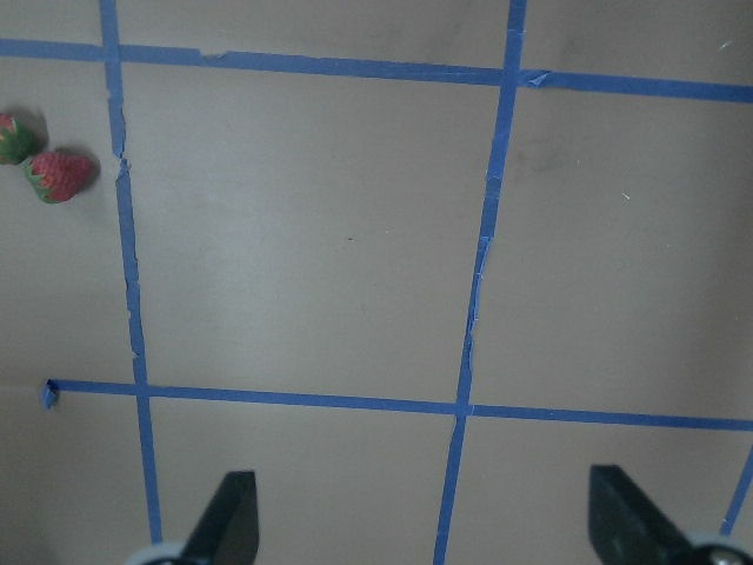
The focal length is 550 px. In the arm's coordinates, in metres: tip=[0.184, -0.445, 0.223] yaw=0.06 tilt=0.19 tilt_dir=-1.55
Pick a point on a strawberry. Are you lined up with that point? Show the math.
Strawberry: at (59, 175)
Where the gripper would land: (400, 272)
Gap right in the picture ~ -0.210 m
Gap up in the picture ~ 0.075 m
Picture right, in the arm's axes = (cos(yaw), sin(yaw)) = (cos(0.06), sin(0.06)) = (0.998, 0.060)
Picture up, in the arm's axes = (-sin(yaw), cos(yaw)) = (-0.060, 0.998)
Move = gap right * picture right + gap up * picture up = -0.210 * (0.998, 0.060) + 0.075 * (-0.060, 0.998) = (-0.214, 0.062) m
Goal = tip + move = (0.184, -0.445) + (-0.214, 0.062) = (-0.030, -0.383) m
Length of the move = sqrt((-0.214)**2 + 0.062**2) = 0.223 m
Lined up (within 0.02 m)? 0.223 >= 0.02, so no
